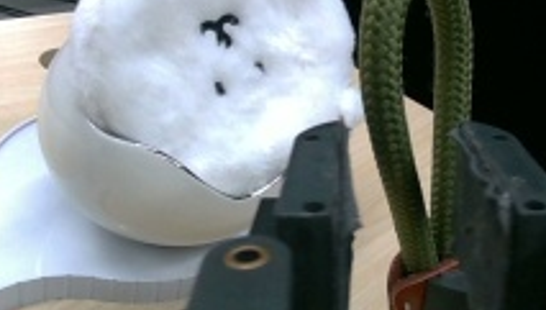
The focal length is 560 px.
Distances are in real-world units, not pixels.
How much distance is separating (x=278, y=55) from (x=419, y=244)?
0.617 feet

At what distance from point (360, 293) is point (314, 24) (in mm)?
156

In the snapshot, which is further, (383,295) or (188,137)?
(383,295)

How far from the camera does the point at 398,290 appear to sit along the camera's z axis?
0.404ft

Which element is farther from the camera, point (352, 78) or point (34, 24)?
point (34, 24)

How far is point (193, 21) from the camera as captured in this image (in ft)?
0.87

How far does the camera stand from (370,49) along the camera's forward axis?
0.280 feet

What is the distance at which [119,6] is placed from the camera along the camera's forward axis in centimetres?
23.8

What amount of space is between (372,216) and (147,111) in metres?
0.19

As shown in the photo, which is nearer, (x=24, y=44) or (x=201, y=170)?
(x=201, y=170)

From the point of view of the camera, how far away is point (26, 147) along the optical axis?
1.152ft

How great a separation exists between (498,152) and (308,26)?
8.80 inches

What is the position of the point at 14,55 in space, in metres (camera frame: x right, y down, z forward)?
(-0.197, -0.078, 0.460)

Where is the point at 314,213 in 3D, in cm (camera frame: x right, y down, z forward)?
(0.6, 0.8, 7.6)

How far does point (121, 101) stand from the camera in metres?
0.24

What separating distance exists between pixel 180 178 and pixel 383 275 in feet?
0.51

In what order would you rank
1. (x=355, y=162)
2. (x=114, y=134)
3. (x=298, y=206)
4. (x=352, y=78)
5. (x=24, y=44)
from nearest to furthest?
(x=298, y=206) < (x=114, y=134) < (x=352, y=78) < (x=355, y=162) < (x=24, y=44)

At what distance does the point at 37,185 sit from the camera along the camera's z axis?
1.069 ft

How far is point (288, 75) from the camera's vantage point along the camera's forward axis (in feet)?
0.96

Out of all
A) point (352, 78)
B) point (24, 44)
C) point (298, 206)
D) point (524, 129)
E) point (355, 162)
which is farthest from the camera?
point (524, 129)

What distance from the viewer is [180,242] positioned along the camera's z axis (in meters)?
0.29

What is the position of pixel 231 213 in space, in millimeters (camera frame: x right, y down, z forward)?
(-18, 27, 269)

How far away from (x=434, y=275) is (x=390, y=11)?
0.06 metres
